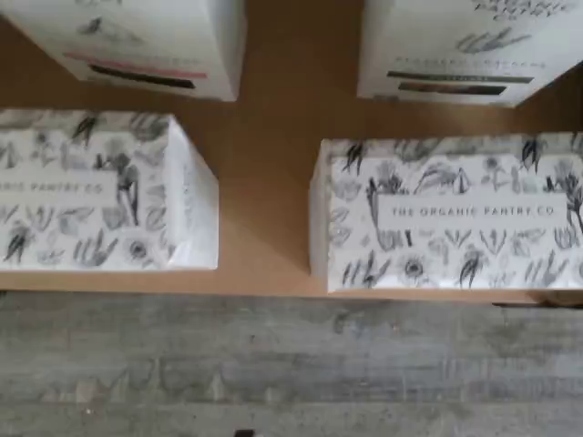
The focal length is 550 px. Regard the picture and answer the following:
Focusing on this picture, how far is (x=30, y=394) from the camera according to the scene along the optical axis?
46.1 cm

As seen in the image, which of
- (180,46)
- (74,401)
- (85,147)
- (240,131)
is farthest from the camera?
(74,401)

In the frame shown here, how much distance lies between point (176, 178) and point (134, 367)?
28.7cm

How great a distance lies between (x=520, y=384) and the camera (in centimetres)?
48.0

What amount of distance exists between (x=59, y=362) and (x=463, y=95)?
1.270 feet

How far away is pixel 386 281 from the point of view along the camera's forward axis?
226mm

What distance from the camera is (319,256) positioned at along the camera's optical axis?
291 millimetres

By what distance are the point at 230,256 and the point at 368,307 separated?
0.466 ft

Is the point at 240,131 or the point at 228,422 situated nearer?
the point at 240,131

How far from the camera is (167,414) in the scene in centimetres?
46.4

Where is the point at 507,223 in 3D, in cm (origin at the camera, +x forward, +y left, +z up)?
(22.7, -8.6, 0.2)

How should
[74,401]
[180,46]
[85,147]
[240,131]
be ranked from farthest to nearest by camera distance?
[74,401] → [240,131] → [180,46] → [85,147]

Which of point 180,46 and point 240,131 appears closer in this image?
point 180,46

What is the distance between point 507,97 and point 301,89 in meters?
0.150

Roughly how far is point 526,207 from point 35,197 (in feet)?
0.657

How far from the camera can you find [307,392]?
471mm

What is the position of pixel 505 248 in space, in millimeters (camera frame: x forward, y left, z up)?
(227, -85, -8)

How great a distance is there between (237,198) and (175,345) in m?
0.149

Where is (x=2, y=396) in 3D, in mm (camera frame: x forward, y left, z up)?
(460, 248, -140)

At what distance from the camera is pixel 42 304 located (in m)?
0.468

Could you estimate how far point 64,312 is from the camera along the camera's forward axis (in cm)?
46.9

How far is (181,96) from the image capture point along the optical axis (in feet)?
1.338

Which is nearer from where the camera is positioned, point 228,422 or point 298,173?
point 298,173
